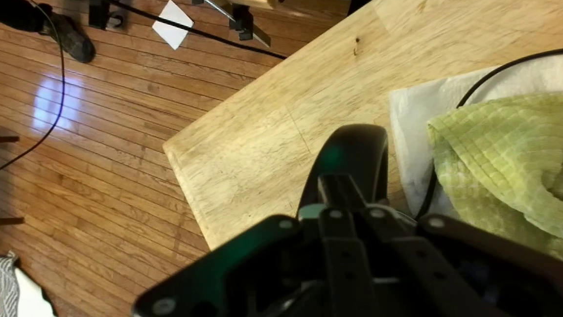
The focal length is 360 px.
Query: Work out how far the spot at pixel (508, 222) is from the camera's viewpoint. Answer in cm.
Result: It's roughly 28.5 centimetres from the lens.
Query: Determine whether the spot at pixel (451, 77) is positioned at a distance of less than 80 centimetres from the camera.
Result: yes
Query: Work out how far the spot at pixel (423, 283) is from the camera's viewpoint. Answer in cm.
Result: Estimated at 8.7 centimetres.
Query: What is the true 3D distance from the spot at pixel (508, 222) to the spot at pixel (39, 161), in cm?
Result: I'd say 216.8 centimetres.
Query: which is nearer, the spot at pixel (39, 161) or the spot at pixel (329, 201)
Result: That would be the spot at pixel (329, 201).
Query: how far is it the spot at pixel (329, 201) to the spot at pixel (146, 4)
Answer in cm.
Result: It comes to 170.2 centimetres.
Query: What depth does the camera see the spot at pixel (488, 64) at, in cm?
Result: 32.7 centimetres from the camera.
Query: Measure how far the spot at pixel (488, 64) and the spot at pixel (451, 77) are from each other. Answer in cm.
Result: Looks like 3.2 centimetres.
